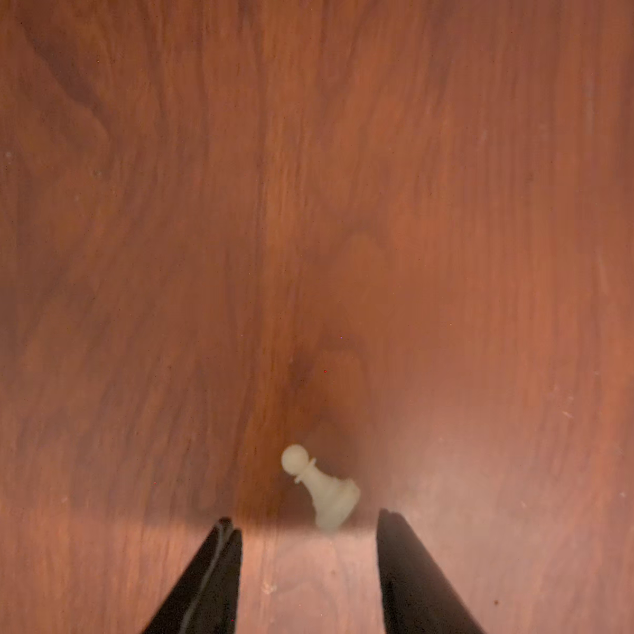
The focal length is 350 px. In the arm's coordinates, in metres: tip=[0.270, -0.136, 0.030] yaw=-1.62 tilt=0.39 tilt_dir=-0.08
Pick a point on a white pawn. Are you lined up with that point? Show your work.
White pawn: pixel (336, 494)
Where the gripper would land: (314, 477)
Error right in the image ≈ 0.007 m
Error up in the image ≈ -0.006 m
Image right, in the arm's axes = (cos(yaw), sin(yaw)) = (cos(-1.62), sin(-1.62)) = (-0.049, -0.999)
Image up, in the arm's axes = (-sin(yaw), cos(yaw)) = (0.999, -0.049)
Move = error right × image right + error up × image up = 0.007 × (-0.049, -0.999) + (-0.006) × (0.999, -0.049) = (-0.006, -0.007) m
New position = tip + move = (0.270, -0.136) + (-0.006, -0.007) = (0.264, -0.143) m
Distance to move = √((-0.006)² + (-0.007)²) = 0.009 m
Lined up (within 0.02 m)? 0.009 < 0.02, so yes
